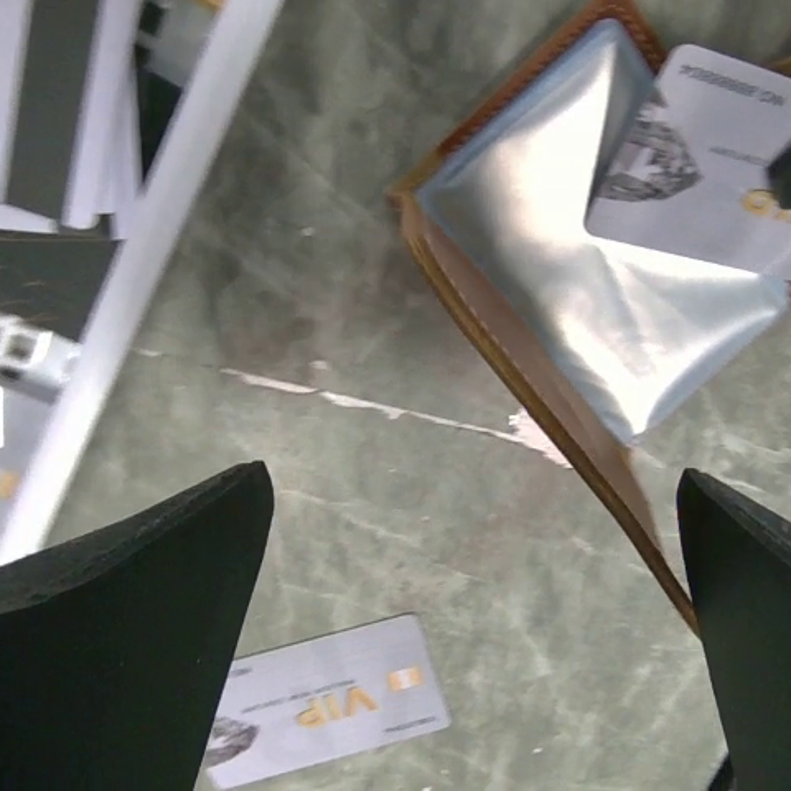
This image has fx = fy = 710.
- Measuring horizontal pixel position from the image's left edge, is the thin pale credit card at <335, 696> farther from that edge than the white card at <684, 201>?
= no
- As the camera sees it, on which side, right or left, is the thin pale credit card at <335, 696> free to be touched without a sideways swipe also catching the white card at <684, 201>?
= left
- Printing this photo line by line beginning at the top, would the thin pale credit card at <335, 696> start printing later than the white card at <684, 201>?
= yes
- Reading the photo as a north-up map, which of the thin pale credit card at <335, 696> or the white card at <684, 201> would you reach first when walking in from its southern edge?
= the thin pale credit card
